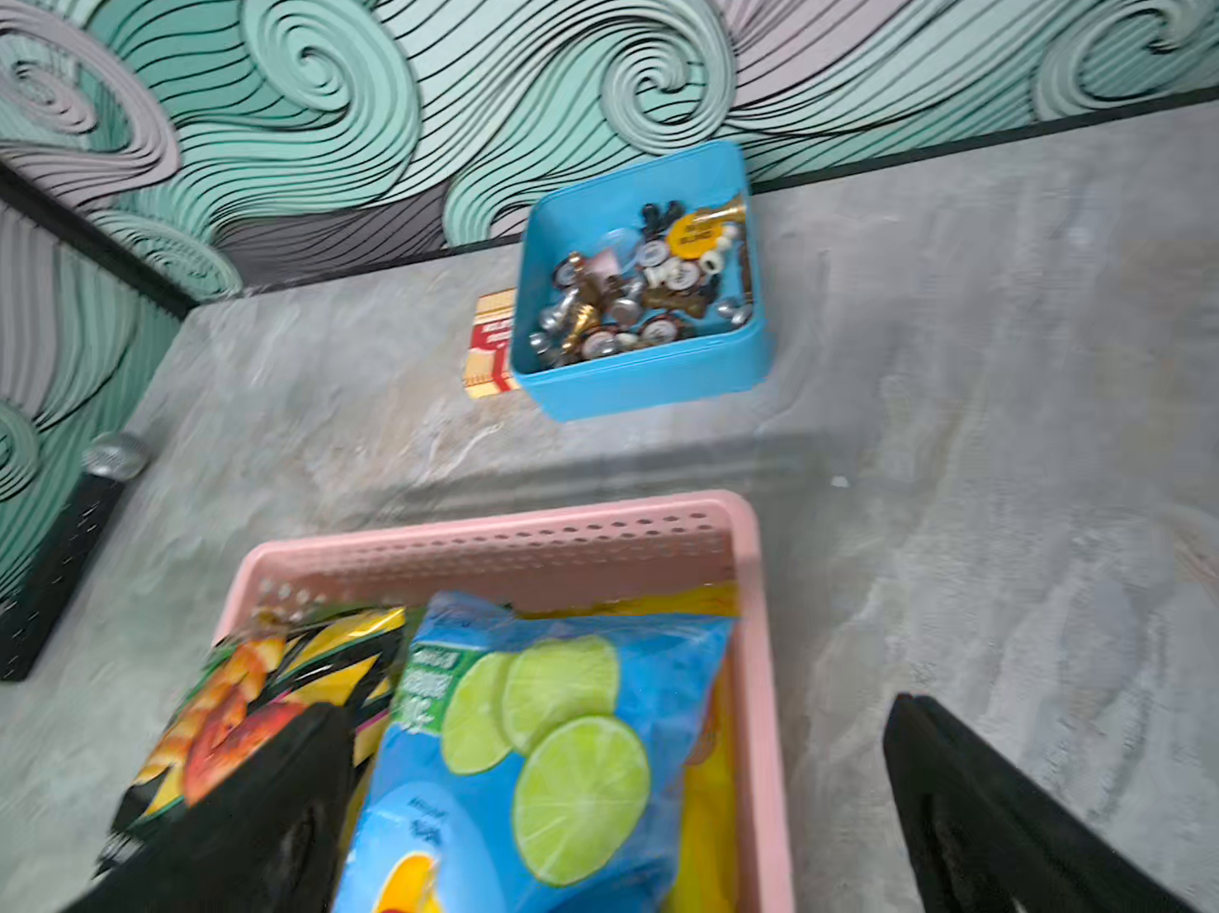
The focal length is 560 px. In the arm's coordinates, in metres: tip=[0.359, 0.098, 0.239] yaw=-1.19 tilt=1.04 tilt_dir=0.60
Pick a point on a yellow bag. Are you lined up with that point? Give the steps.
Yellow bag: at (710, 779)
Going straight down, the gripper lands at: (744, 751)
Error right in the picture ≈ -0.019 m
Error up in the picture ≈ -0.010 m
Picture right, in the arm's axes = (cos(yaw), sin(yaw)) = (cos(-1.19), sin(-1.19)) = (0.372, -0.928)
Picture up, in the arm's axes = (-sin(yaw), cos(yaw)) = (0.928, 0.372)
Move = error right * picture right + error up * picture up = -0.019 * (0.372, -0.928) + (-0.010) * (0.928, 0.372) = (-0.016, 0.014) m
Target = tip + move = (0.359, 0.098) + (-0.016, 0.014) = (0.343, 0.112) m
Length of the move = sqrt((-0.016)^2 + 0.014^2) = 0.021 m
Lined up (within 0.02 m)? 0.021 >= 0.02, so no
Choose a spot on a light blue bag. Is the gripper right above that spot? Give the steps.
Light blue bag: at (539, 764)
Going straight down, the gripper lands at: (744, 751)
Error right in the picture ≈ -0.062 m
Error up in the picture ≈ -0.004 m
Picture right, in the arm's axes = (cos(yaw), sin(yaw)) = (cos(-1.19), sin(-1.19)) = (0.372, -0.928)
Picture up, in the arm's axes = (-sin(yaw), cos(yaw)) = (0.928, 0.372)
Move = error right * picture right + error up * picture up = -0.062 * (0.372, -0.928) + (-0.004) * (0.928, 0.372) = (-0.027, 0.056) m
Target = tip + move = (0.359, 0.098) + (-0.027, 0.056) = (0.332, 0.154) m
Length of the move = sqrt((-0.027)^2 + 0.056^2) = 0.062 m
Lined up (within 0.02 m)? 0.062 >= 0.02, so no
